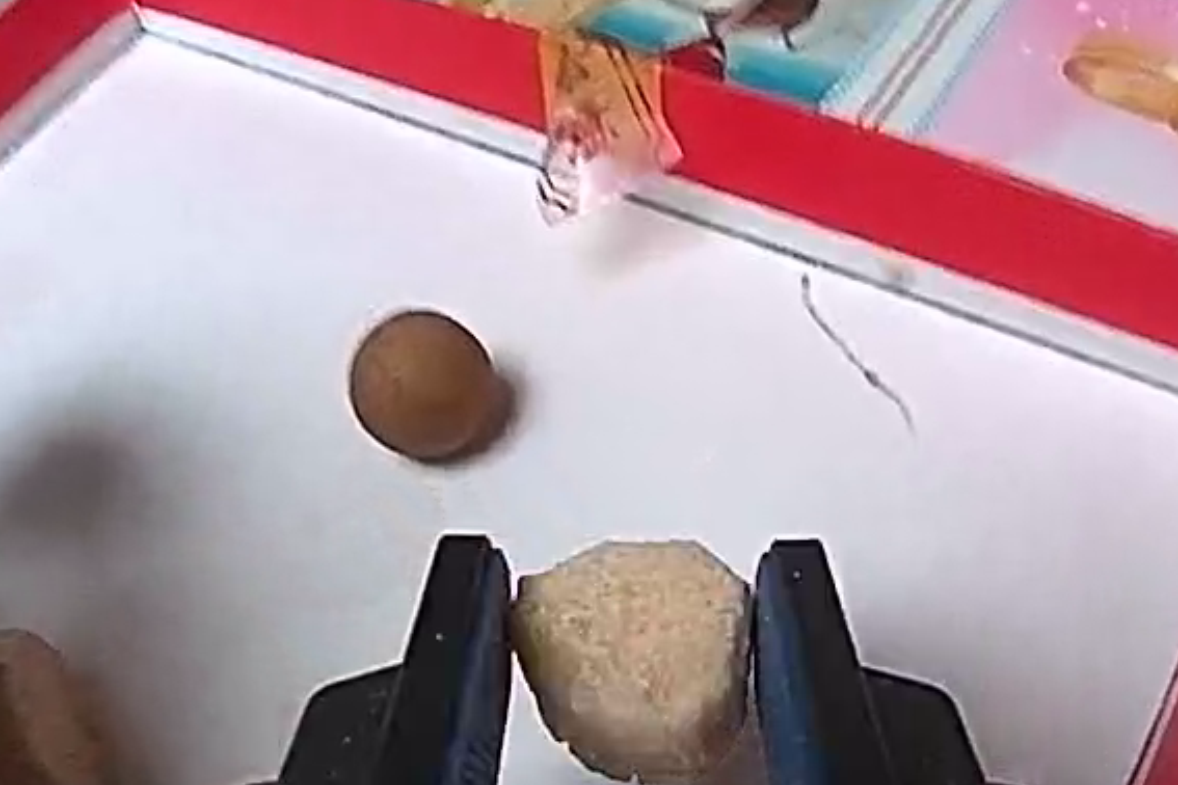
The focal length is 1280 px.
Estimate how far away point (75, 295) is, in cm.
22.7
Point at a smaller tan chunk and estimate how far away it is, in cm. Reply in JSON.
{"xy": [3, 709], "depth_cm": 14.1}
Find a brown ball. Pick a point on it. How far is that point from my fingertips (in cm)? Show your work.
Where the fingertips would meet: pixel (640, 596), depth ≈ 12.9 cm
Brown ball: pixel (431, 399), depth ≈ 17.9 cm
Forward = object depth − fingertip depth = 17.9 − 12.9 = 5.0 cm
Right of the fingertips ≈ -2.9 cm
Down from the fingertips ≈ -1.4 cm
Distance = √(forward² + right² + down²) = √(5.0² + (-2.9)² + (-1.4)²) = 5.9 cm
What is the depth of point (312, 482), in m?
0.191
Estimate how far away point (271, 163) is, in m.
0.245
